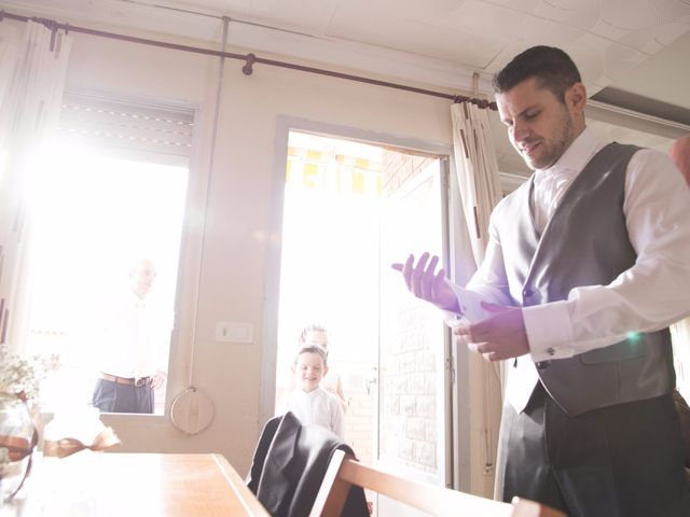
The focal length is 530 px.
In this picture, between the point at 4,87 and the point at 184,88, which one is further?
the point at 184,88

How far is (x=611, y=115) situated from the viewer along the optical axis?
3709 mm

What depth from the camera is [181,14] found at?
279 centimetres

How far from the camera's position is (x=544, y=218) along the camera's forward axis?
132 cm

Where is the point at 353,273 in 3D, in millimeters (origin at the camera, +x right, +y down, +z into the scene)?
(87, 157, 5688)

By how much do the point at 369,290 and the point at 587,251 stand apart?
4.57m

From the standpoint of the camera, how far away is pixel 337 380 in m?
4.69

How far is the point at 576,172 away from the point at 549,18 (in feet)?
6.49

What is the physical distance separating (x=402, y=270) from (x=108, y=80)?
2.14m

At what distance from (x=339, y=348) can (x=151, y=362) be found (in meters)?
2.72

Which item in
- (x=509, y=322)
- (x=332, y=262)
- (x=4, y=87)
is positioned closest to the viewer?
(x=509, y=322)

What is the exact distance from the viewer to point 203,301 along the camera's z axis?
2.56 m

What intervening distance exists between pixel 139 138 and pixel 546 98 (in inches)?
84.6

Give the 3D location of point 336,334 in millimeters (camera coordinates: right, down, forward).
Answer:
(-84, 788, 5480)

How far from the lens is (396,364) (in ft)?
12.0

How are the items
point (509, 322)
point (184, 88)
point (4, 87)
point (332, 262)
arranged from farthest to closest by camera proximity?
point (332, 262) > point (184, 88) > point (4, 87) > point (509, 322)

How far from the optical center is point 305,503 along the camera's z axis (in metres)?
1.05

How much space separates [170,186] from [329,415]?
5.75 ft

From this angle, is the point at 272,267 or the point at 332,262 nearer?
the point at 272,267

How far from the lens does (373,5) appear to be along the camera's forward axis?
9.03 feet

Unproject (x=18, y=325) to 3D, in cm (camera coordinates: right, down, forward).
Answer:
(-136, 28, 221)

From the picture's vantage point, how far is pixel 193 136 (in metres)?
2.74

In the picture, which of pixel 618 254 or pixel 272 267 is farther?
pixel 272 267
